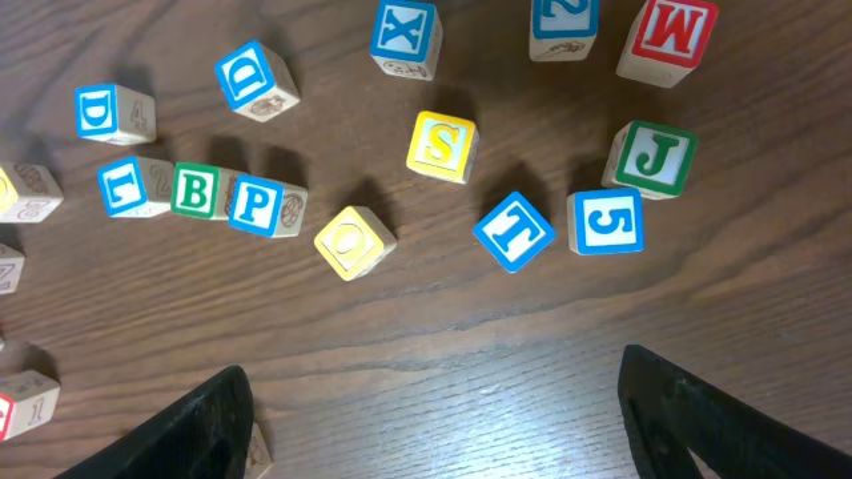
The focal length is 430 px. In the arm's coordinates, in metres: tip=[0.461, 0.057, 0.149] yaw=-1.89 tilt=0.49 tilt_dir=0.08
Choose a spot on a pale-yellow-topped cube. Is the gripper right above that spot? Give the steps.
Pale-yellow-topped cube: pixel (442, 152)
Going straight down, the gripper lands at: (478, 305)
Gap right in the image ≈ -0.015 m
Gap up in the image ≈ 0.080 m
Image right, in the arm's axes = (cos(yaw), sin(yaw)) = (cos(-1.89), sin(-1.89)) = (-0.314, -0.949)
Image up, in the arm's axes = (-sin(yaw), cos(yaw)) = (0.949, -0.314)
Move = gap right · image right + gap up · image up = -0.015 · (-0.314, -0.949) + 0.080 · (0.949, -0.314) = (0.081, -0.011) m
New position = tip + move = (0.461, 0.057) + (0.081, -0.011) = (0.542, 0.046) m
Distance to move = √(0.081² + (-0.011)²) = 0.082 m
Lined up (within 0.02 m)? 0.082 ≥ 0.02, so no
